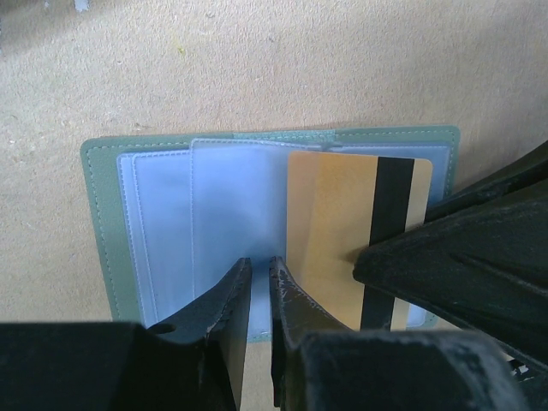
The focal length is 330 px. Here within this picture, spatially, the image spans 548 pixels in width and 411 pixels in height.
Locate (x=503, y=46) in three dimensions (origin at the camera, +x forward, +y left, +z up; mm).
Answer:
(149, -102, 73)

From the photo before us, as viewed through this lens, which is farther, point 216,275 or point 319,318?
point 216,275

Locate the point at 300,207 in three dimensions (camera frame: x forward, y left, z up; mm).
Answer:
(141, -9, 0)

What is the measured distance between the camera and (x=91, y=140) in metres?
0.13

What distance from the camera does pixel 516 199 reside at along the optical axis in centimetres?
10.0

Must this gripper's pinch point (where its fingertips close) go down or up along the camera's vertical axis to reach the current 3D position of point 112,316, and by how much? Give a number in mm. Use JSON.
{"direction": "down", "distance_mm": 25}

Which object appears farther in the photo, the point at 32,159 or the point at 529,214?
the point at 32,159

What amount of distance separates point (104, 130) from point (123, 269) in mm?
60

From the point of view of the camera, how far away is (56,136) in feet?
0.42

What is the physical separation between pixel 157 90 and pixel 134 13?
2.7cm

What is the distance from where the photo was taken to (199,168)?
5.42 inches

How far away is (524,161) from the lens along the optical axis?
117 millimetres

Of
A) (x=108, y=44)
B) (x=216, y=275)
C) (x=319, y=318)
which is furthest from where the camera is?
(x=216, y=275)

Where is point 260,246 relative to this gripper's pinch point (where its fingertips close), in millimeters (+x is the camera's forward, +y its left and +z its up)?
(1, 0, 8)

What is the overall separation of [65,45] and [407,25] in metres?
0.13

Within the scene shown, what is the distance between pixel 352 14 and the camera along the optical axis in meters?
0.13

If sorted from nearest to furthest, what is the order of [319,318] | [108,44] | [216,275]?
1. [319,318]
2. [108,44]
3. [216,275]

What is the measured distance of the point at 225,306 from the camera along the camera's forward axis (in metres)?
0.09

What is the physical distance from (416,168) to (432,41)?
0.06 meters

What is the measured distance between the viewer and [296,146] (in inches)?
5.56

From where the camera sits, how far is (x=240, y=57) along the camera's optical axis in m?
0.13

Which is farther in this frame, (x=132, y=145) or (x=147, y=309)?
(x=147, y=309)

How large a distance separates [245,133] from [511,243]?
10.3cm

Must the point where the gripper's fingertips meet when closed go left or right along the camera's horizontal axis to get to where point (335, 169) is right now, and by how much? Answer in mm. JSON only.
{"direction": "right", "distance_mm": 31}

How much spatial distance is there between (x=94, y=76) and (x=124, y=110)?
0.051 feet

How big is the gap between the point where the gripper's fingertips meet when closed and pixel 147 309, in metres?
0.06

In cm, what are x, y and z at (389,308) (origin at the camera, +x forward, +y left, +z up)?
(14.5, -4.9, -4.4)
